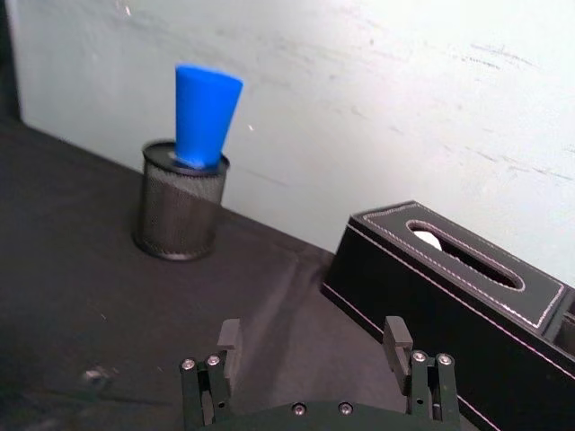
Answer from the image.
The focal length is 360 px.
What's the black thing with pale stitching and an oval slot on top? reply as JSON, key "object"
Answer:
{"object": "tissue box"}
I want to know how far the black tissue box @ (462,299) is from the camera. Answer in centimetres. No need to be exact.
Answer:
27 centimeters
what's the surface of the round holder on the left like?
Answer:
Fine dark mesh
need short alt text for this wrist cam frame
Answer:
Gripper facing a blue cup in a mesh holder and a black tissue box
The blue cup @ (205,114) to point (375,330), how far (centimetres)? No need to be exact.
Answer:
25 centimeters
